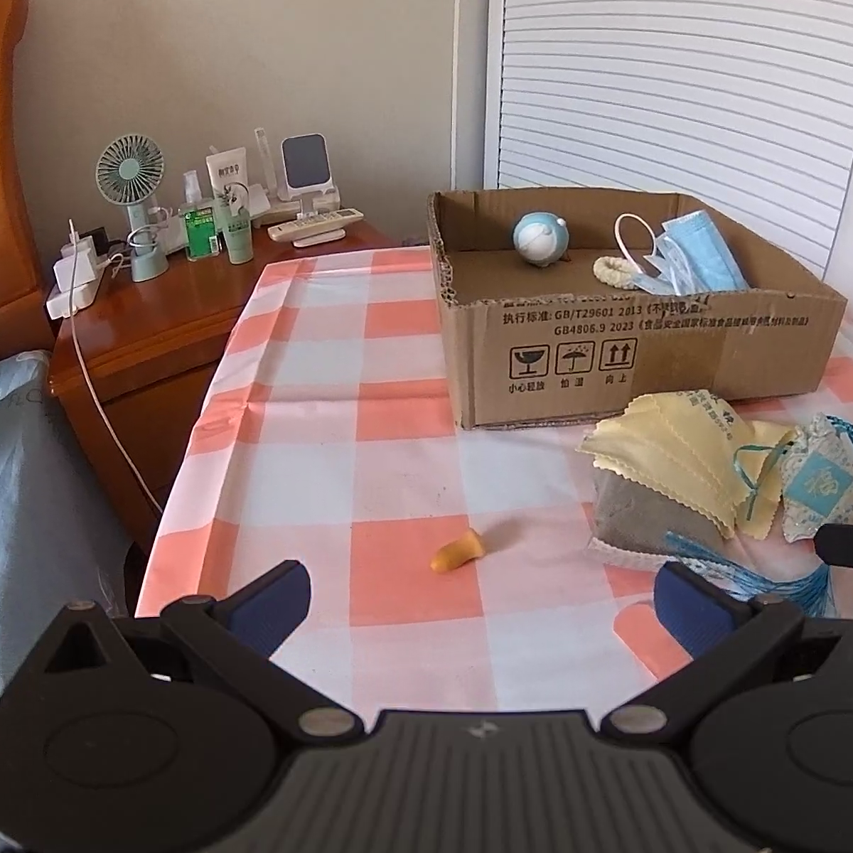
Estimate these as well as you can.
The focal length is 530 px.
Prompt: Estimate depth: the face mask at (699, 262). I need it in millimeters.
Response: 331 millimeters

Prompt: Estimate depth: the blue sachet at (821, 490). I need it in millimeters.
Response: 219 millimeters

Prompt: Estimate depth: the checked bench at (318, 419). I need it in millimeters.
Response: 290 millimeters

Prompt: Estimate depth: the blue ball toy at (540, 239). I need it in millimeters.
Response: 404 millimeters

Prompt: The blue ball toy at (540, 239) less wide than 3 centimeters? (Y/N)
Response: N

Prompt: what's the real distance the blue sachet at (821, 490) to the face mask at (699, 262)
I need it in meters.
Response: 0.185 meters

